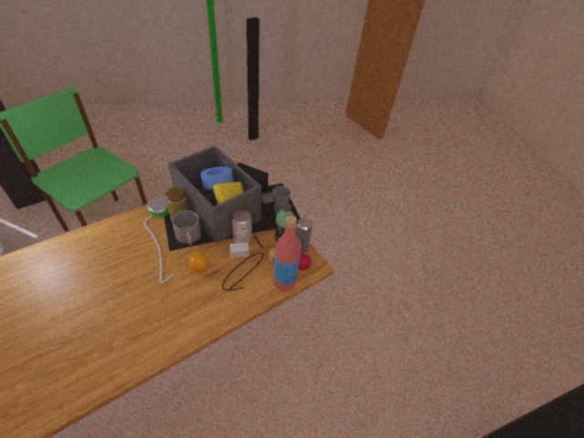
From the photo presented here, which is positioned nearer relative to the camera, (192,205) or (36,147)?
(192,205)

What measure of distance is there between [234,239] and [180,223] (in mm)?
209

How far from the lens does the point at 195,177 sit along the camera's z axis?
1.40 meters

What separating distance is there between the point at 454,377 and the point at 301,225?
1343mm

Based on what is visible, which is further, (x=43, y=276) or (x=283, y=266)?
(x=43, y=276)

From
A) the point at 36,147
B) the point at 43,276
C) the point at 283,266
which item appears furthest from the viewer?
the point at 36,147

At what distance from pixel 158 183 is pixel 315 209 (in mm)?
1223

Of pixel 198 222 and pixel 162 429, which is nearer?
pixel 198 222

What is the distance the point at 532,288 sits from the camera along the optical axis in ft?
7.52

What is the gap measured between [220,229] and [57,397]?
2.082 feet

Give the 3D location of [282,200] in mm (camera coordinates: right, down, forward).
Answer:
(-36, -70, 1323)

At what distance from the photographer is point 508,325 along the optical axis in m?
2.10

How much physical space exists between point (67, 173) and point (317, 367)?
1780 mm

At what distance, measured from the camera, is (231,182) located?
50.58 inches

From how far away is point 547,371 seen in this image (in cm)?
191.5

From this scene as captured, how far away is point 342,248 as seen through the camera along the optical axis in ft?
7.90

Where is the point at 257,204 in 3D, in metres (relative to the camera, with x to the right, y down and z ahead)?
(-0.125, -0.052, 1.292)

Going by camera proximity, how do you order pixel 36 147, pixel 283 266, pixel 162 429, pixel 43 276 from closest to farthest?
pixel 283 266
pixel 43 276
pixel 162 429
pixel 36 147

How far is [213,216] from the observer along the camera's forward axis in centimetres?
116.7

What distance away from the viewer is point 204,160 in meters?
1.38

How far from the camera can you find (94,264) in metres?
1.17

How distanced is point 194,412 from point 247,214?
1.07 m

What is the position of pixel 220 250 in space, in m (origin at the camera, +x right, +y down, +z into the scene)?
(-0.253, 0.111, 1.247)
